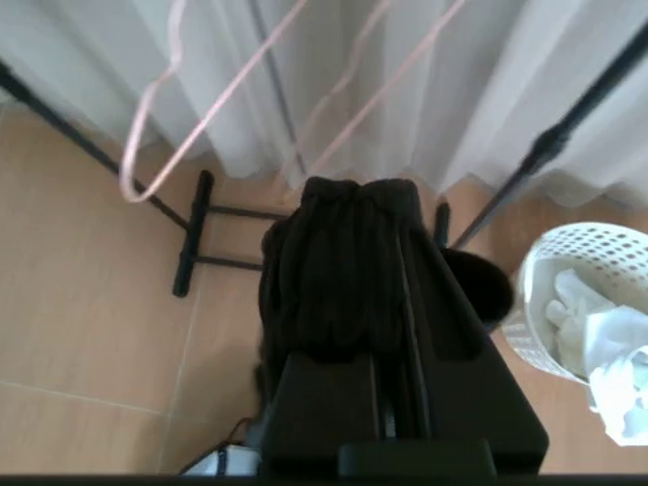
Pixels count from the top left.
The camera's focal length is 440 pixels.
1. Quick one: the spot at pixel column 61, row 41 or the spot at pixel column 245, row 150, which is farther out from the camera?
The spot at pixel column 245, row 150.
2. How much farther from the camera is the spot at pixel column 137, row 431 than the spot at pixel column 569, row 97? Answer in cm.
41 cm.
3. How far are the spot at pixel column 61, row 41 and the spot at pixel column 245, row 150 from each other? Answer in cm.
49 cm.
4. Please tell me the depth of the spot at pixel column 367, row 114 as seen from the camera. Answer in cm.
101 cm.
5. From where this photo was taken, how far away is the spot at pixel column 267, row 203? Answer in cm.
141 cm.
